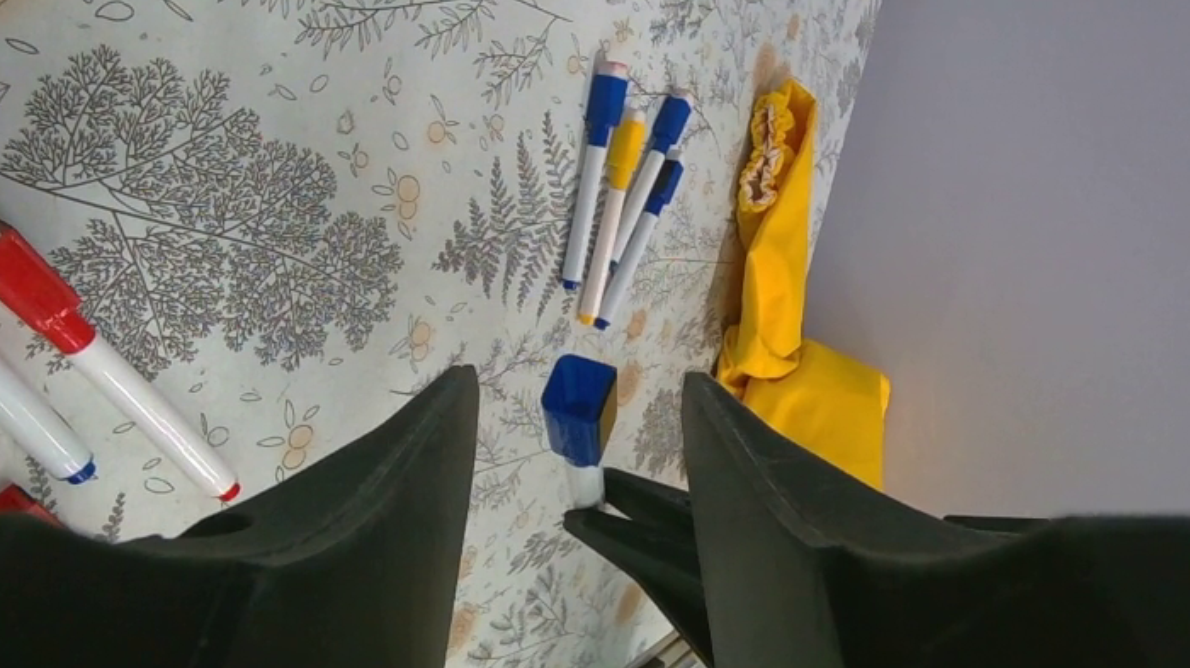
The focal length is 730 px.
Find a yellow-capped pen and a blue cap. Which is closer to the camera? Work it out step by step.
Yellow-capped pen: pixel (628, 143), depth ≈ 37.0 cm
Blue cap: pixel (577, 395), depth ≈ 14.4 cm
Depths: 14.4 < 37.0
Answer: blue cap
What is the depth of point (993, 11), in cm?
71.5
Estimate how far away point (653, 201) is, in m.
0.410
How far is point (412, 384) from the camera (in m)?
0.296
